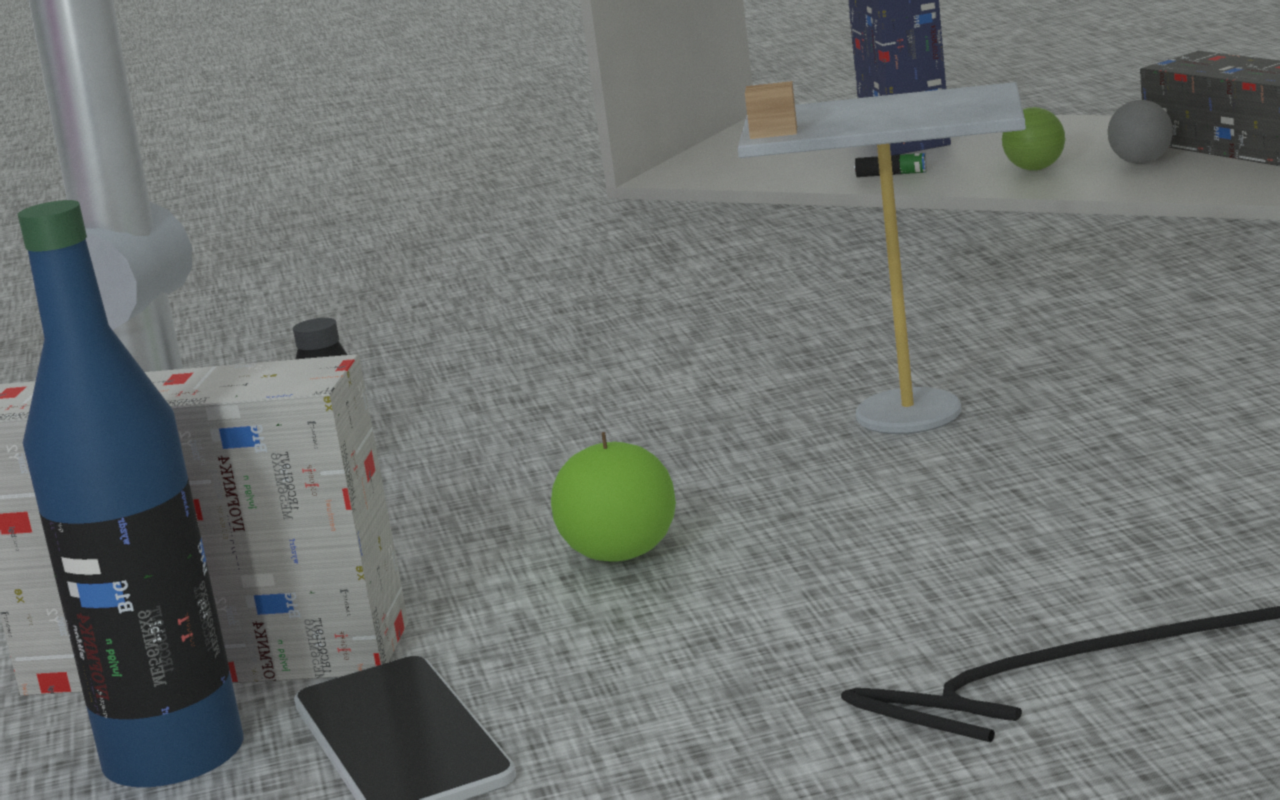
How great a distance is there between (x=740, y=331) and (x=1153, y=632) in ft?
2.037

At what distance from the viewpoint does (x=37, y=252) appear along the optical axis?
1066 mm

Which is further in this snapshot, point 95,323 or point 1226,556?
point 1226,556

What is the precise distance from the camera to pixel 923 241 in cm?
187.1

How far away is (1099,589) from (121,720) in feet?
1.736

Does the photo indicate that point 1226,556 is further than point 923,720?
Yes

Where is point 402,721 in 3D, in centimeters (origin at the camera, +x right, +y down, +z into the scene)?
(-12.5, 16.9, 115.3)

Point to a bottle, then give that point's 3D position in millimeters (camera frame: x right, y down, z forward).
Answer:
[121,530], at (-257, 65, 1091)

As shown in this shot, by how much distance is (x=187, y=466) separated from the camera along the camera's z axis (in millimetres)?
1195

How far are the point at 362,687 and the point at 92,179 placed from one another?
0.430m

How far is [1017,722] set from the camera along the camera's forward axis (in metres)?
1.086

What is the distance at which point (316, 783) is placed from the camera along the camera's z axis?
3.674 feet

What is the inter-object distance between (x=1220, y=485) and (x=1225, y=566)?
11.3 centimetres

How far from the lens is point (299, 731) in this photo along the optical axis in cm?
117.6

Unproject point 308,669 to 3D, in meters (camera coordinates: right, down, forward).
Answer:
(-0.186, 0.151, 1.231)

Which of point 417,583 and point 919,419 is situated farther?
point 919,419

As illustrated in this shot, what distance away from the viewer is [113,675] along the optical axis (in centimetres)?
111.8

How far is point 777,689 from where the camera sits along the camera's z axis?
1.150m
